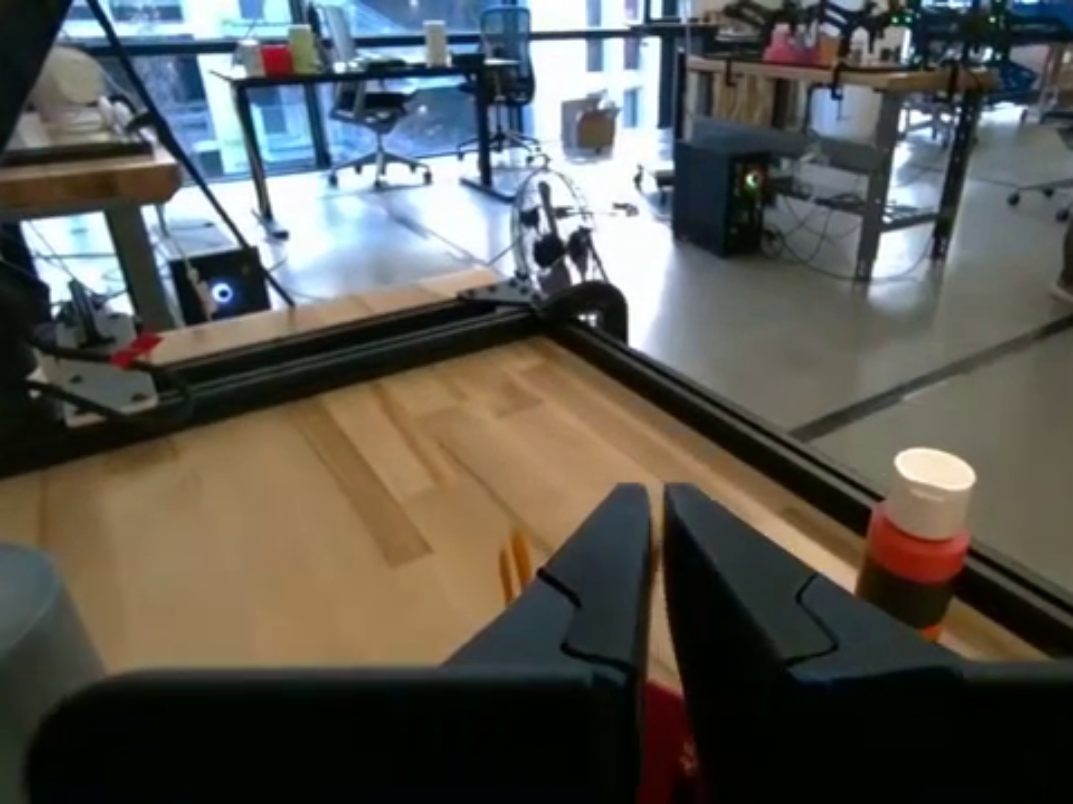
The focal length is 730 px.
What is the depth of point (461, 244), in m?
3.512
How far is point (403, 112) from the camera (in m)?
4.326
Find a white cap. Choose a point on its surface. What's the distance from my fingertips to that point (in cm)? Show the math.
Where the fingertips would meet: pixel (669, 520), depth ≈ 10.9 cm
White cap: pixel (933, 481), depth ≈ 24.7 cm
Ahead = object depth - fingertip depth = 24.7 - 10.9 = 13.8 cm
Right of the fingertips ≈ 10.3 cm
Down from the fingertips ≈ 1.1 cm
Total distance = √(ahead² + right² + down²) = √(13.8² + 10.3² + 1.1²) = 17.3 cm
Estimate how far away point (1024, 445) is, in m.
2.014
